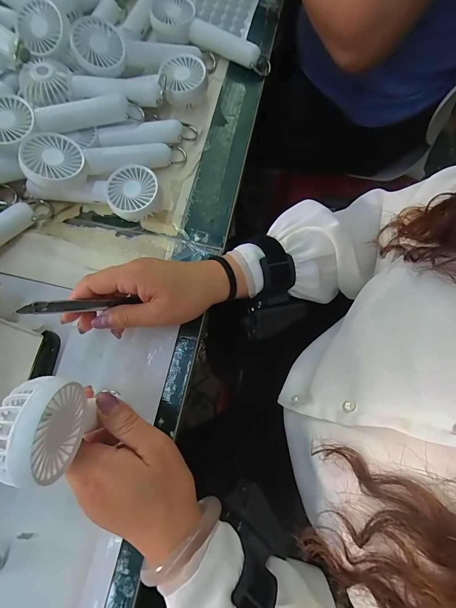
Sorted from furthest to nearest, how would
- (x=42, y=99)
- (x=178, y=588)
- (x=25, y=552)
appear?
(x=42, y=99)
(x=25, y=552)
(x=178, y=588)

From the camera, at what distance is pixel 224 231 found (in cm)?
34.4

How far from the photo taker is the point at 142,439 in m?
0.222

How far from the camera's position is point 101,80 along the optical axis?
1.125ft

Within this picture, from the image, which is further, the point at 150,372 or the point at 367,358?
the point at 150,372

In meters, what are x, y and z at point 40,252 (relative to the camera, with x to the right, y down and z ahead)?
(-0.204, -0.056, 0.336)

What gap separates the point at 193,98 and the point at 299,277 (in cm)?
25.3

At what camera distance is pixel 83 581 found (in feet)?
0.869

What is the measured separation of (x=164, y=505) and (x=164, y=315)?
13.8 centimetres

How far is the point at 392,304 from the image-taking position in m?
0.214

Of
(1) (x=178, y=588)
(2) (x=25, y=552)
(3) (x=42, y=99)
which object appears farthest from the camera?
(3) (x=42, y=99)

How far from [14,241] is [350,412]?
1.222 feet

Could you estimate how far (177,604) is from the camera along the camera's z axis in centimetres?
20.1

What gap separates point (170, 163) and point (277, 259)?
0.175 metres

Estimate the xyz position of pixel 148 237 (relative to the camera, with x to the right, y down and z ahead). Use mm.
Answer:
(-88, -74, 341)

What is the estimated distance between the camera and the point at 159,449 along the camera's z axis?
223mm

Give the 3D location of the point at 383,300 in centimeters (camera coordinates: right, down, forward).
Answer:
(11.0, -0.3, 21.9)

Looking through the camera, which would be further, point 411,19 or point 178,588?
point 411,19

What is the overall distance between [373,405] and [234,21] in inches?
19.83

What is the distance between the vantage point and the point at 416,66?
434mm

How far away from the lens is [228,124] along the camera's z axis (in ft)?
1.251

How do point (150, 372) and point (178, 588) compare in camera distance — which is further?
point (150, 372)

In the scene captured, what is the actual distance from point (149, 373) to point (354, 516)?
0.690 ft
